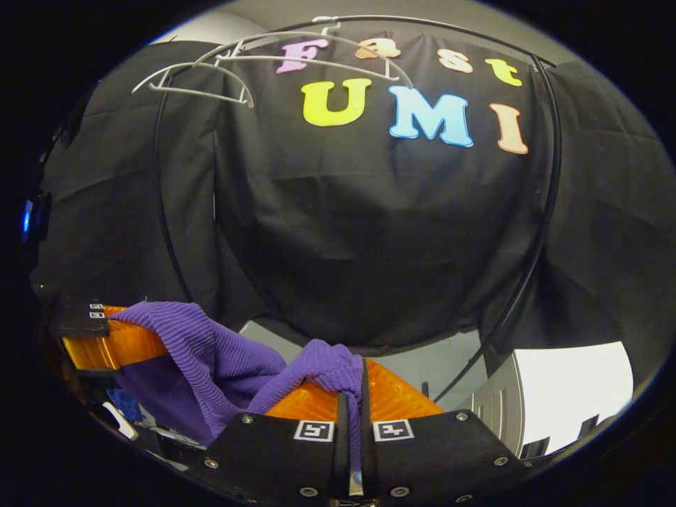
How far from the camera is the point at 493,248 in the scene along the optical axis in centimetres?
81.5

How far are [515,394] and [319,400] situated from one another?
1.431 ft

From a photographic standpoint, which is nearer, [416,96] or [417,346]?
[416,96]

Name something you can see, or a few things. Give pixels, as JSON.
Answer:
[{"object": "black rack", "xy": [551, 196]}]

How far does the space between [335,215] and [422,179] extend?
1.127ft

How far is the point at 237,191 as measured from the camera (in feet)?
2.81

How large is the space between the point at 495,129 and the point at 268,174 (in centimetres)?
95.2

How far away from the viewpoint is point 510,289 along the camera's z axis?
0.84m

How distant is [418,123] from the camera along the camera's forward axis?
67.5 cm

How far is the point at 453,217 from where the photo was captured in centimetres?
74.9

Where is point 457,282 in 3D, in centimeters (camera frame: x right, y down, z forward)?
(51.1, 14.1, 86.9)

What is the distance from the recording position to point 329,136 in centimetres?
72.9

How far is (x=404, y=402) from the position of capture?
7.7 cm

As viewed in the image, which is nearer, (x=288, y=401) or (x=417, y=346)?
(x=288, y=401)

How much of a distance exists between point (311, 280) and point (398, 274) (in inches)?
13.39

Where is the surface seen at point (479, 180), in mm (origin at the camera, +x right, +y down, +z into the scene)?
(532, -320, 696)

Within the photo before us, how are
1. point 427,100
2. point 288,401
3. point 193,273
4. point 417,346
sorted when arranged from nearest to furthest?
1. point 288,401
2. point 427,100
3. point 193,273
4. point 417,346

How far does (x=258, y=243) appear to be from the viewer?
0.88 m
